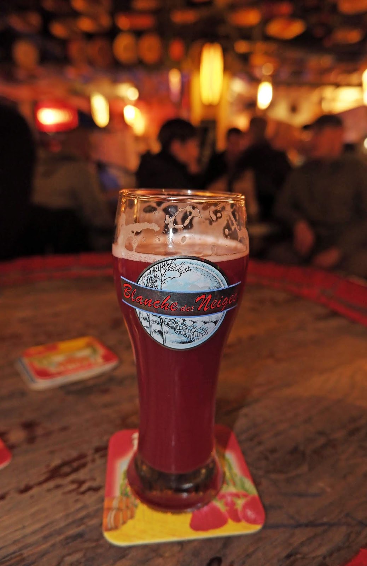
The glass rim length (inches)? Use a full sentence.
In real life, the glass rim is about 3.1 in long.
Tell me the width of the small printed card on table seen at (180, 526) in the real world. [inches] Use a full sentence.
Width-wise, the small printed card on table seen at (180, 526) comes in at 3.6 in.
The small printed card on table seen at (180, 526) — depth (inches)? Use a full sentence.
Along the camera's viewing axis, the small printed card on table seen at (180, 526) is 11.9 in out.
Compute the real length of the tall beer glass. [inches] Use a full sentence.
The physical length of the tall beer glass comes to roughly 7.6 in.
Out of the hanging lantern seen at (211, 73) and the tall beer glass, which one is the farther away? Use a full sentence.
Between the hanging lantern seen at (211, 73) and the tall beer glass, the object deeper in the scene is the hanging lantern.
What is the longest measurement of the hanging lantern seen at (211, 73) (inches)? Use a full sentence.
The overall length of the hanging lantern seen at (211, 73) works out to 11.8 in.
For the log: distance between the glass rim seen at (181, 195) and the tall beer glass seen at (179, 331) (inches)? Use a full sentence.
The straight-line distance between the glass rim seen at (181, 195) and the tall beer glass seen at (179, 331) is 3.7 in.
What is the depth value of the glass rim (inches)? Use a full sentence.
From where the picture was taken, the glass rim is about 13.4 in away.
